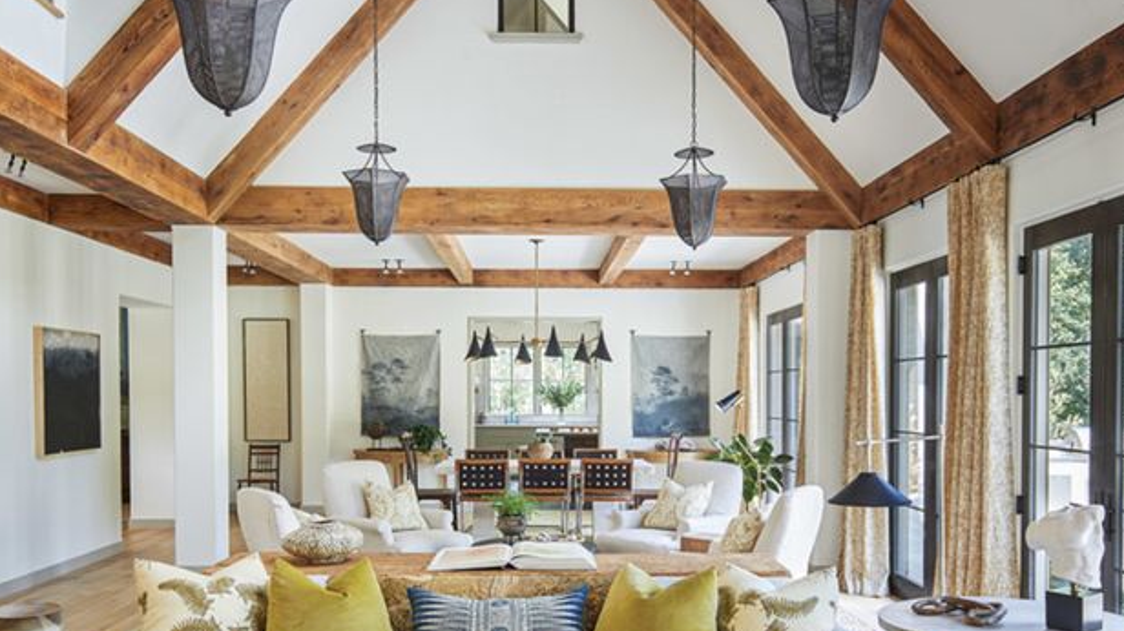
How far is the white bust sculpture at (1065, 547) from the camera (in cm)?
389.3
